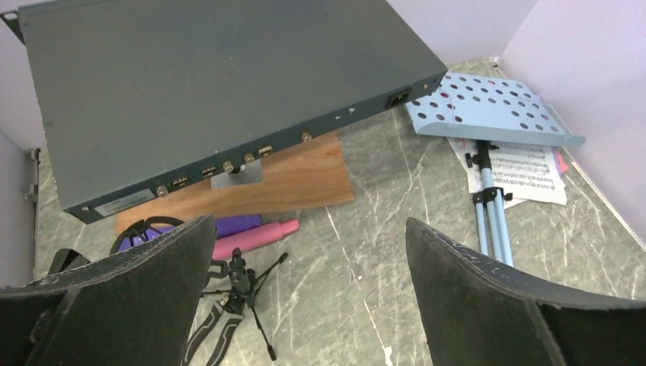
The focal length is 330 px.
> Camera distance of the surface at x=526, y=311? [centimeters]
around 6.1 cm
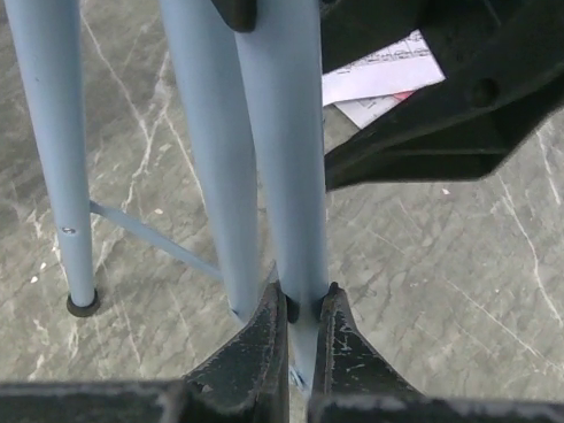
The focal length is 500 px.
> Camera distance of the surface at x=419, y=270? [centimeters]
around 36.4 cm
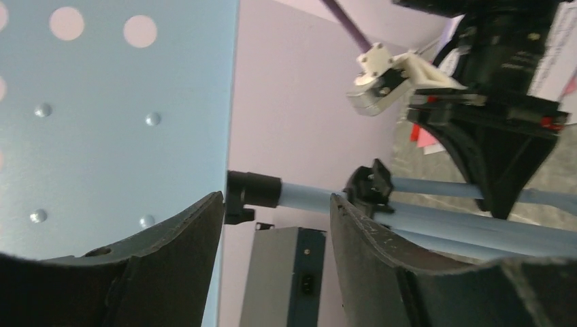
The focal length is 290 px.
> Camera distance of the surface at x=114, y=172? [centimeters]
around 18.3 cm
